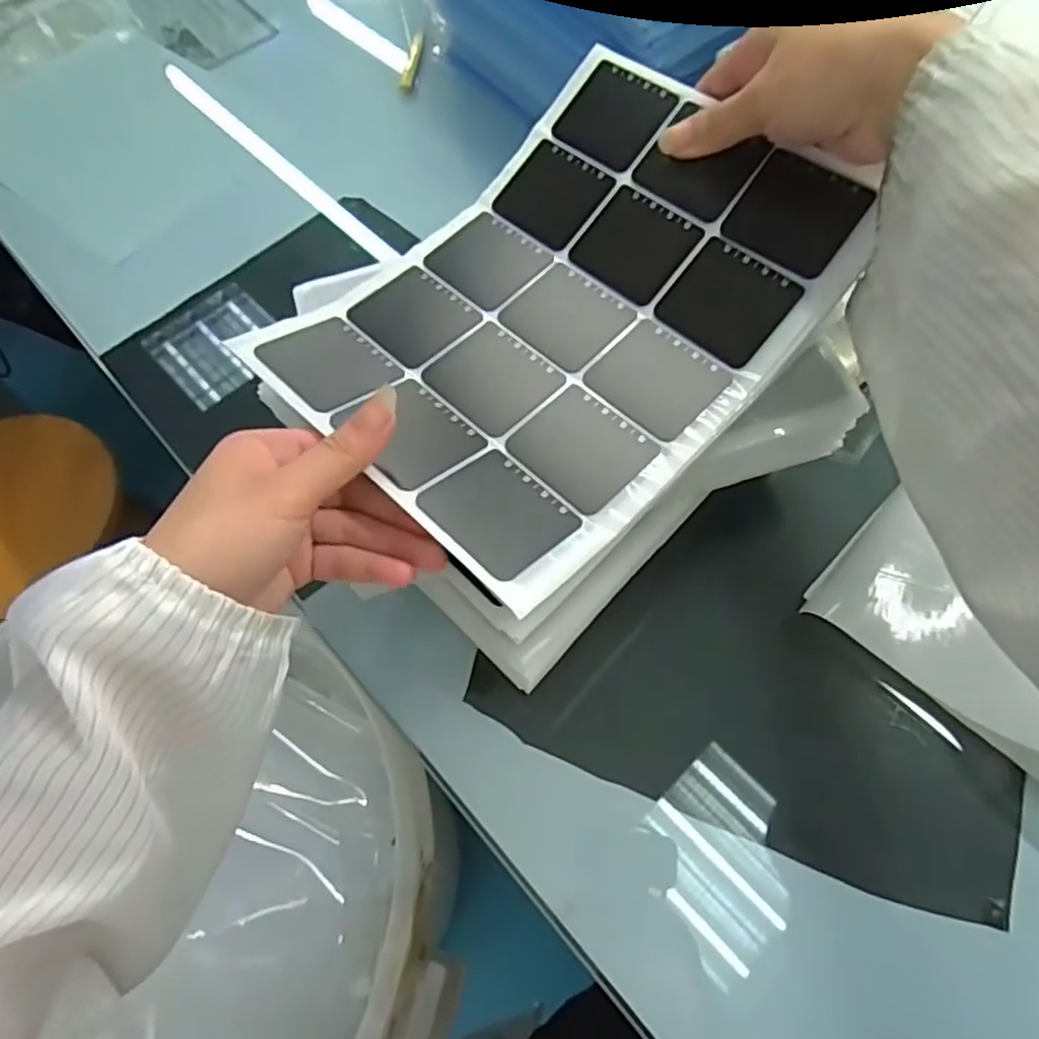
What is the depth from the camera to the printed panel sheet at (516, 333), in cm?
32.8
